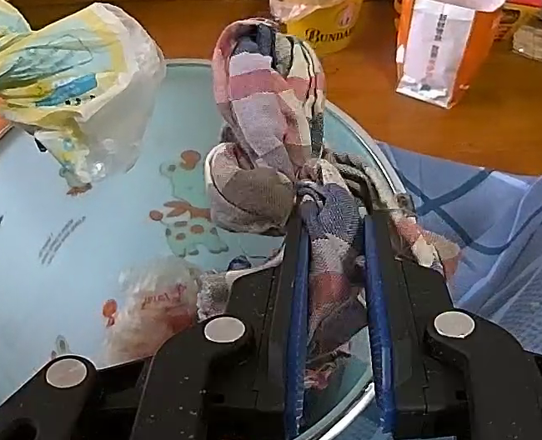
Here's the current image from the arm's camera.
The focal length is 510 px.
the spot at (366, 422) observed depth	20 centimeters
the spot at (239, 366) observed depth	8 centimeters
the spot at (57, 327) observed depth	32 centimeters
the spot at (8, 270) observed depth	27 centimeters
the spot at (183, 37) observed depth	124 centimeters
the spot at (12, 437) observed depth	6 centimeters
